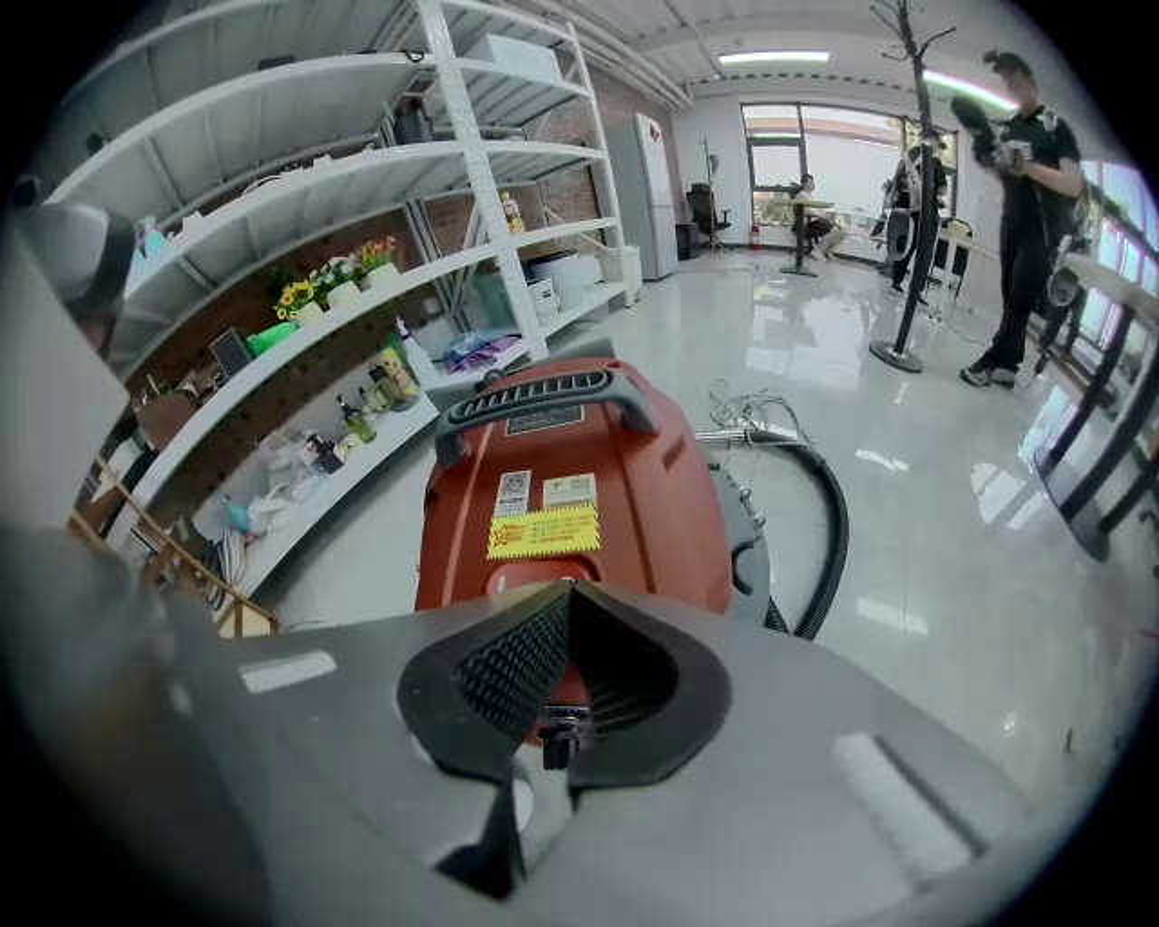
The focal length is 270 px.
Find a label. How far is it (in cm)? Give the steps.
Position in the image: (565, 529)
Edges: (539, 512), (544, 555)
Apparent size = √((544 − 539)² + (555 − 512)²) = 43 px
True size ≈ 2.2 cm
Depth = focal length × true size ÷ apparent size = 270 × 2.2 ÷ 43 = 13.8 cm
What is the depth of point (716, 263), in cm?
259.6
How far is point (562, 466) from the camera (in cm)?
15.8
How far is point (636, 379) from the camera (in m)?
0.21
